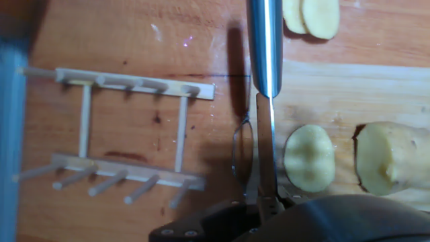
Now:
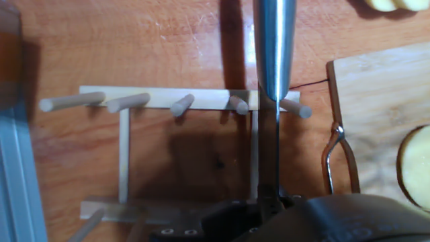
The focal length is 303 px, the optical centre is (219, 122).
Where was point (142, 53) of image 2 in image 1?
[119, 22]
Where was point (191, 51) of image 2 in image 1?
[154, 29]
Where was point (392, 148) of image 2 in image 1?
[281, 136]
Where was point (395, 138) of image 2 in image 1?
[284, 129]
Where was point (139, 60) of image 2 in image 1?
[115, 27]
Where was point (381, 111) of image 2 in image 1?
[279, 107]
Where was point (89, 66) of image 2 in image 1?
[79, 22]
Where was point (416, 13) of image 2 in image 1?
[326, 41]
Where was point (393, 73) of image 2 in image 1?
[294, 80]
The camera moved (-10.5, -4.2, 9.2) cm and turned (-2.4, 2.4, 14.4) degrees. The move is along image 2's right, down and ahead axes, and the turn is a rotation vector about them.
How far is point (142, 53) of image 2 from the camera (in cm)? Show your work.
Match in image 1: (119, 22)
Lens distortion: small
Without the rotation = (119, 22) rotated by (2.4, -2.4, -14.4) degrees = (79, 37)
Disparity in x = 79 - 142 = -63 px
Pixels from centre = 79 - 219 = -140 px
Depth = (focal length · move right - pixels from centre · move ahead) / disparity = (303 · (-10.5) - (-140) · 9.2) / (-63) = (-3181.5 - (-1288)) / (-63) = -1893.5 / (-63) = 30.1 cm
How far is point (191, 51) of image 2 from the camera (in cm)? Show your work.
Match in image 1: (154, 29)
Lens distortion: small
Without the rotation = (154, 29) rotated by (2.4, -2.4, -14.4) degrees = (116, 35)
Disparity in x = 116 - 191 = -75 px
Pixels from centre = 116 - 219 = -103 px
Depth = (focal length · move right - pixels from centre · move ahead) / disparity = (303 · (-10.5) - (-103) · 9.2) / (-75) = (-3181.5 - (-947.6)) / (-75) = -2233.9 / (-75) = 29.8 cm
